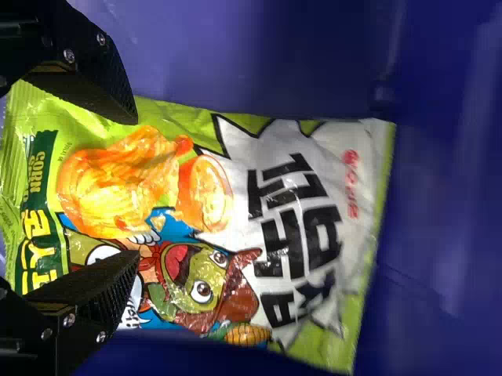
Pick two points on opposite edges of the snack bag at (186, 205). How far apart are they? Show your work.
Real size ~ 14.1 cm
Opposite edges: (165, 328), (203, 109)
Size in pixels = sqrt((203 - 165)**2 + (328 - 109)**2) = 222 px
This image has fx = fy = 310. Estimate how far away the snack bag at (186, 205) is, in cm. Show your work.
Depth = focal length * real size / size in pixels = 310 * 14.1 / 222 = 19.7 cm
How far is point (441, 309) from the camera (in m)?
0.160
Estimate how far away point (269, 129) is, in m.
0.207
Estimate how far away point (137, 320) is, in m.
0.188
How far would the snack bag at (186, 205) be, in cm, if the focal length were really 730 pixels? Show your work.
Depth = focal length * real size / size in pixels = 730 * 14.1 / 222 = 46.4 cm
